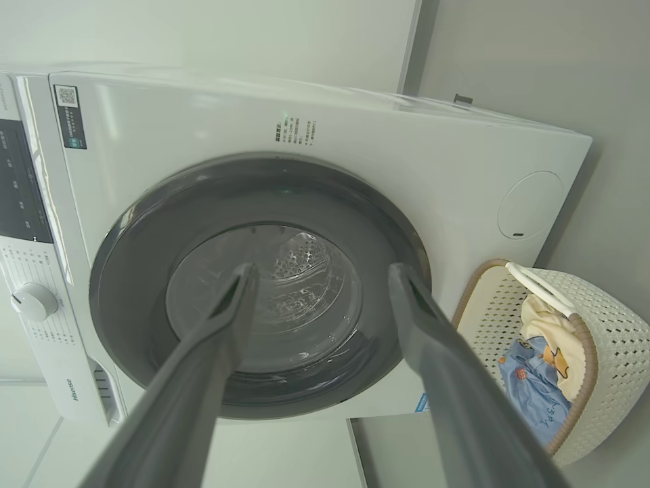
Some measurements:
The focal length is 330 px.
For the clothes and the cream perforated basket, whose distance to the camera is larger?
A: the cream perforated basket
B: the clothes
B: the clothes
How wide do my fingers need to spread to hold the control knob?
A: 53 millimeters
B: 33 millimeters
A: 53 millimeters
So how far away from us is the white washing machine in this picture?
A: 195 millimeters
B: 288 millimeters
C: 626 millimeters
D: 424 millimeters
D: 424 millimeters
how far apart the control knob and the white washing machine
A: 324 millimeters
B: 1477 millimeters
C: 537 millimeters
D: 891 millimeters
C: 537 millimeters
